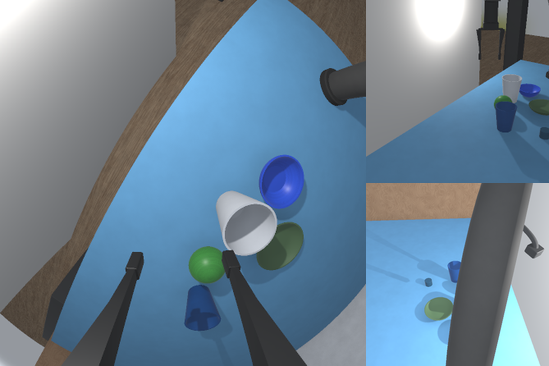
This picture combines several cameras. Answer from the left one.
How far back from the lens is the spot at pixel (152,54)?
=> 69.0 cm.
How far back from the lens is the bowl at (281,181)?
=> 32.2 cm.
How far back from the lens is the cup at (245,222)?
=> 30.5 cm.
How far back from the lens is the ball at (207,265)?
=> 28.4 cm.
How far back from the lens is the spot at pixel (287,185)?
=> 32.0 cm.
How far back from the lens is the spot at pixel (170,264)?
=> 35.6 cm.
